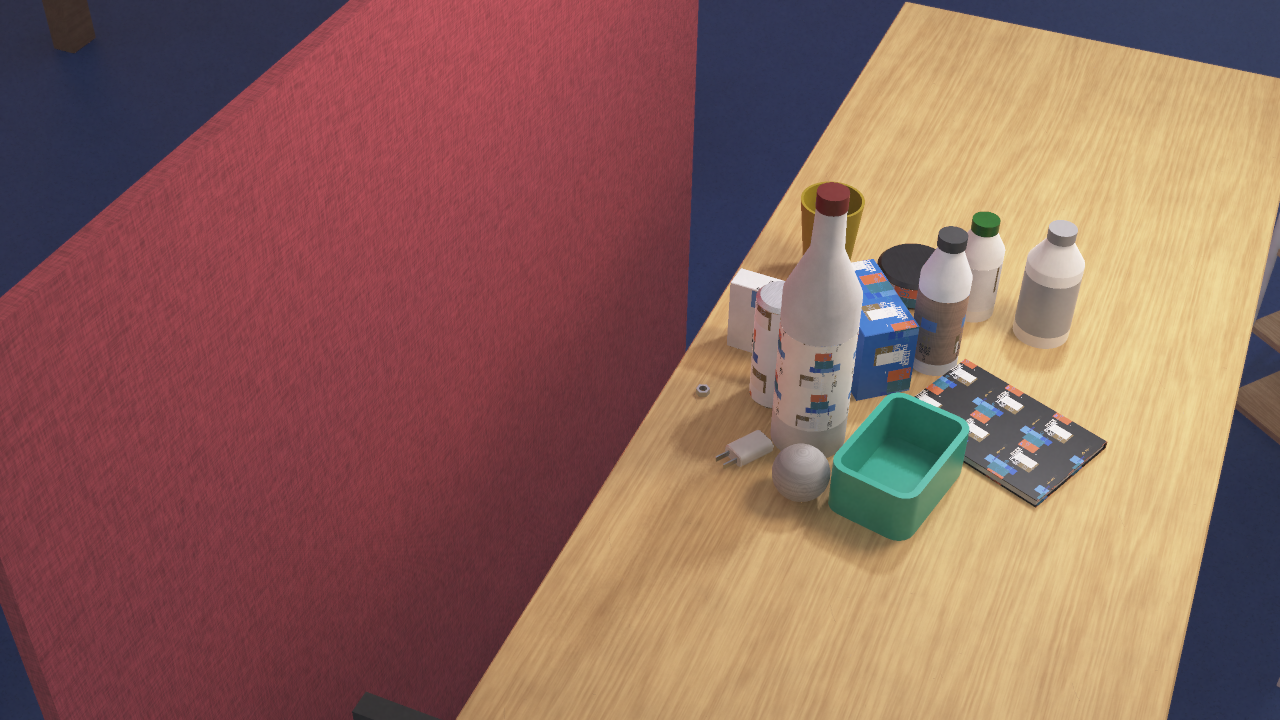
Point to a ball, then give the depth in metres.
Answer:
(801, 472), 1.535 metres

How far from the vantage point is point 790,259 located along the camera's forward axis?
1.87 m

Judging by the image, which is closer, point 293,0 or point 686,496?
point 686,496

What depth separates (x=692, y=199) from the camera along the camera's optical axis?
3485mm

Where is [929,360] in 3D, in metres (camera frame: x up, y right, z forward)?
(-0.001, 0.307, 1.704)

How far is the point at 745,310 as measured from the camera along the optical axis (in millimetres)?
1709

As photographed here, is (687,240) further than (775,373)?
Yes

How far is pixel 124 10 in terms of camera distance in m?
4.09

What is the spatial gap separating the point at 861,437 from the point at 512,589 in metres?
0.98

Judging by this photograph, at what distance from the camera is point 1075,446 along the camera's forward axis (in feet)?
5.32

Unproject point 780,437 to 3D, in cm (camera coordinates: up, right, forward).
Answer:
(-7.8, 14.1, 161.7)

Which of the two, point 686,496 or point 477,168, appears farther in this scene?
point 477,168

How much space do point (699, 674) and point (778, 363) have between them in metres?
0.33

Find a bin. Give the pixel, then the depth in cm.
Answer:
(898, 466), 160.8 cm

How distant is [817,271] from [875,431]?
7.97 inches

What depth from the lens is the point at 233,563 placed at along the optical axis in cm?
161.1

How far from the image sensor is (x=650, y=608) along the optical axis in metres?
1.47

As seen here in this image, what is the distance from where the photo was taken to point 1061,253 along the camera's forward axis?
168.5 cm

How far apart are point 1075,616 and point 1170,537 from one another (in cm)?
14.9
